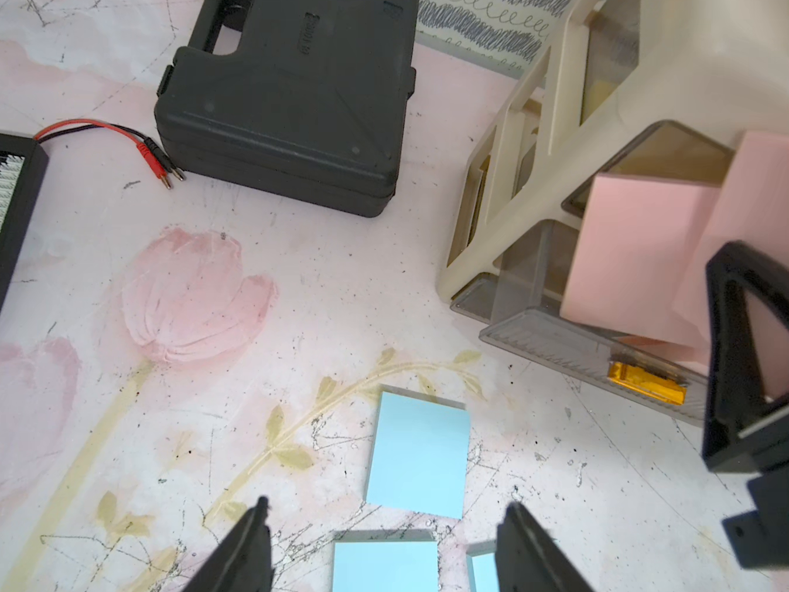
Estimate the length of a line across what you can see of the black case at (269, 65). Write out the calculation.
Real span ~ 18.6 cm
Endpoints: (188, 45), (406, 99)
Span in pixels = sqrt((406 - 188)**2 + (99 - 45)**2) = 225 px
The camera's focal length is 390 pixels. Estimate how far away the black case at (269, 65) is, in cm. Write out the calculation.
Depth = focal length * real span / span in pixels = 390 * 18.6 / 225 = 32.2 cm
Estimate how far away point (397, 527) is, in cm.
29.9
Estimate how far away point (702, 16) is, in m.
0.137
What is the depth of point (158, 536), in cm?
26.0
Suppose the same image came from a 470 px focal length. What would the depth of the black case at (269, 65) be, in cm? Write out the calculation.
Depth = focal length * real span / span in pixels = 470 * 18.6 / 225 = 38.9 cm
